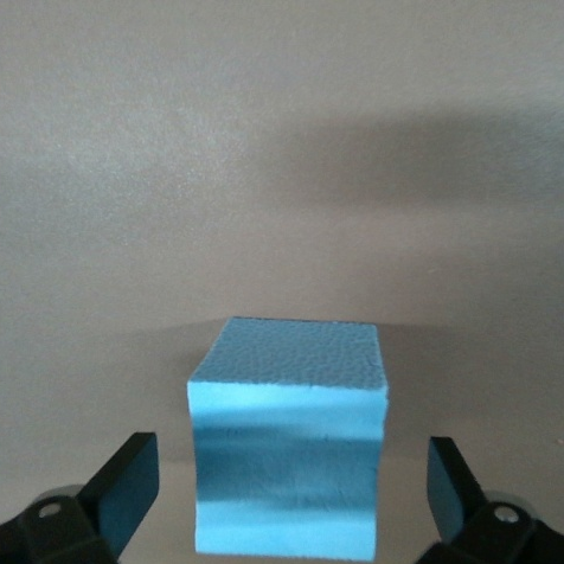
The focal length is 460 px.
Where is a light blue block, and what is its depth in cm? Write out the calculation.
Location: (288, 452)
Edges: (193, 434), (381, 443)
Size in pixels = sqrt((381 - 193)^2 + (443 - 434)^2) = 188 px
Actual size ≈ 5.3 cm
Depth = focal length * actual size / size in pixels = 460 * 5.3 / 188 = 13.0 cm
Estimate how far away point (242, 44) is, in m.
0.156
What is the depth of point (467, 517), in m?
0.112
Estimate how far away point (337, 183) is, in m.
0.167
